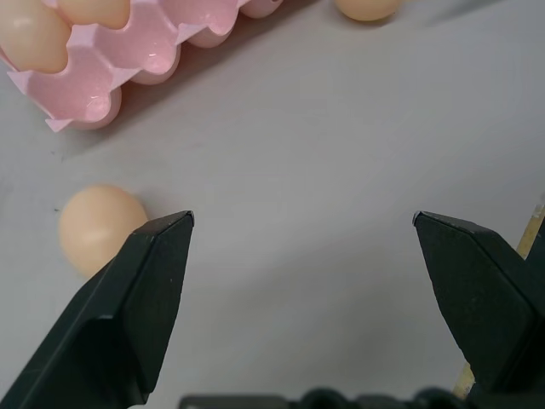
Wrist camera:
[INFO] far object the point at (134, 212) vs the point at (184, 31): The point at (184, 31).
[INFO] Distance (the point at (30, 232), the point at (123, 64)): 11.0 cm.
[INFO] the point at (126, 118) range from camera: 20.8 cm.
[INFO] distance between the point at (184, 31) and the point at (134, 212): 10.7 cm.
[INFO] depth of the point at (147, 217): 17.9 cm.
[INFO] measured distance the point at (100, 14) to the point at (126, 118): 6.1 cm.
